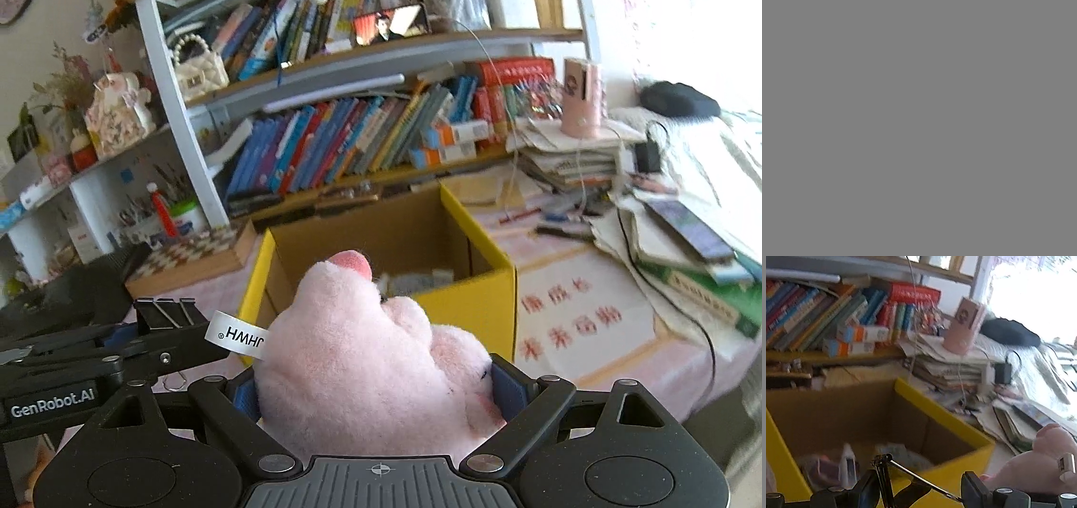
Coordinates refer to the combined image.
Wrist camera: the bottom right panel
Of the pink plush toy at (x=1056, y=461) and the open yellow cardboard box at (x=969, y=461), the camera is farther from the open yellow cardboard box.
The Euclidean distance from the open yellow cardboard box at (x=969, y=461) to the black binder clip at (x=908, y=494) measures 20.7 centimeters.
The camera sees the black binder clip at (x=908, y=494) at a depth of 13.0 centimeters.
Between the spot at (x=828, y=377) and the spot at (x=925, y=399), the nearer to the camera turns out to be the spot at (x=925, y=399).
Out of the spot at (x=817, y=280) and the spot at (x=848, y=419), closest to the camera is the spot at (x=848, y=419).
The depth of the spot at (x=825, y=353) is 76.9 centimeters.
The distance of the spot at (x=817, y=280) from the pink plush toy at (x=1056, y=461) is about 70.7 centimeters.
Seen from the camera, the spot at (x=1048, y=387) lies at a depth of 164.9 centimeters.
